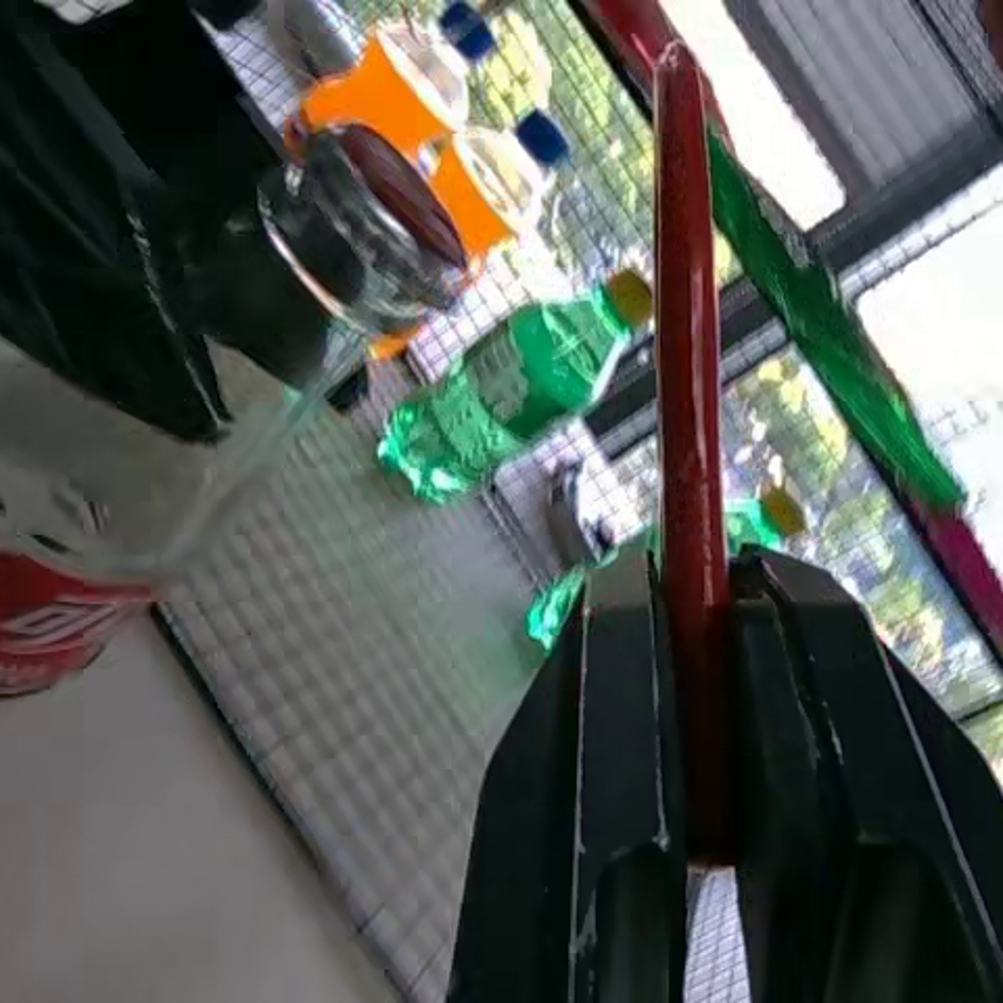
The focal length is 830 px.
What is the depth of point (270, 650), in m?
0.285
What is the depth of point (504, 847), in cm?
6.0
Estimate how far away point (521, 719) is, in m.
0.068
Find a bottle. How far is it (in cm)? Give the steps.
Pixel: (542, 366)
Endpoints: (485, 334), (552, 424)
Apparent size = sqrt((552 - 485)^2 + (424 - 334)^2) = 112 px
Physical size: about 5.4 cm
Distance from the camera = focal length * physical size / apparent size = 830 * 5.4 / 112 = 40.0 cm
